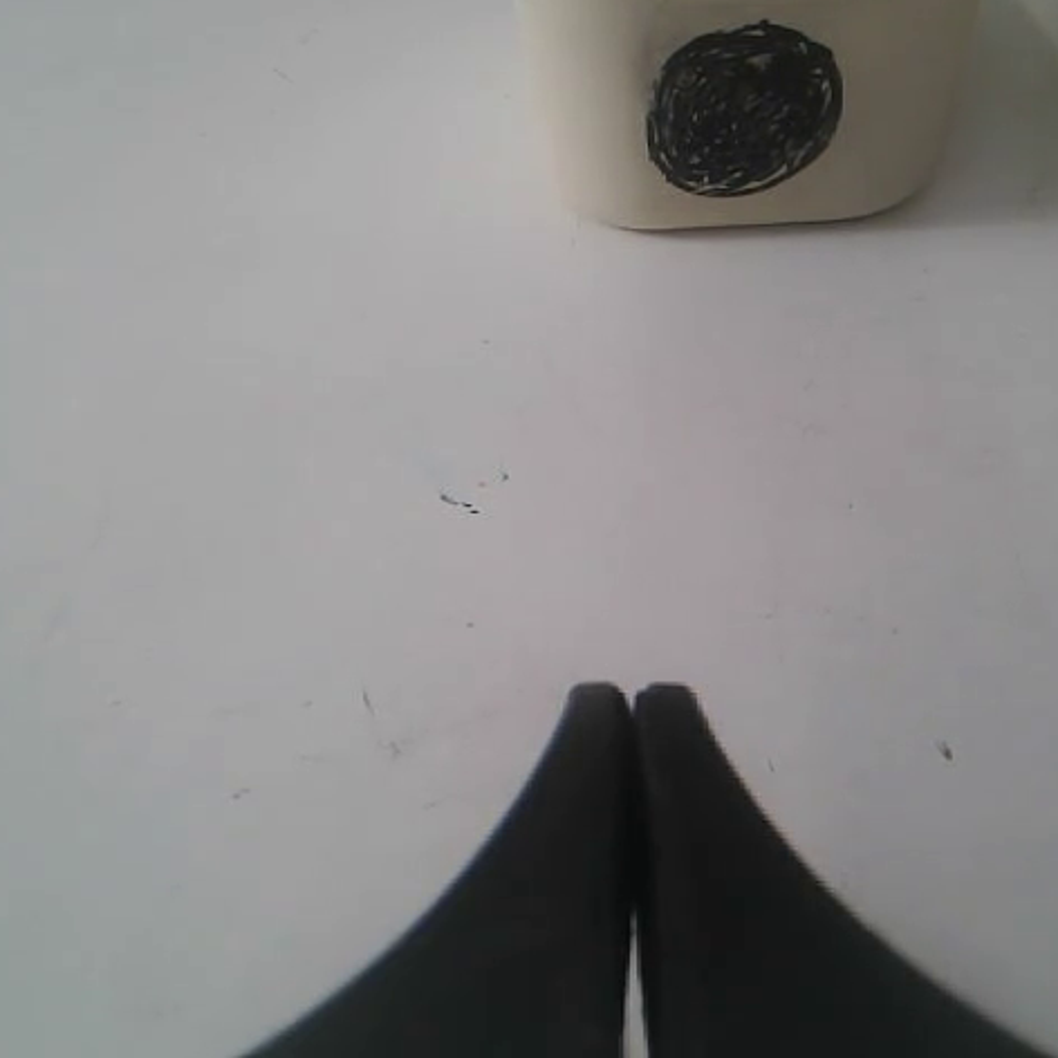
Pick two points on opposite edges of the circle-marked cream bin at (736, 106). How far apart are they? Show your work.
Physical size ≈ 15.0 cm
Opposite edges: (541, 105), (951, 105)
Size in pixels = 951 − 541 = 410 px
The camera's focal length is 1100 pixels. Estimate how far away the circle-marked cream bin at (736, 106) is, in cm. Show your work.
Depth = focal length × physical size ÷ size in pixels = 1100 × 15.0 ÷ 410 = 40.2 cm
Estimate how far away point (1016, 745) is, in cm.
25.7
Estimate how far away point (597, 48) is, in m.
0.37
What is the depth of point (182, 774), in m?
0.26
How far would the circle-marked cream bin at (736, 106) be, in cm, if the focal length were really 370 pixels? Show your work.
Depth = focal length × physical size ÷ size in pixels = 370 × 15.0 ÷ 410 = 13.5 cm
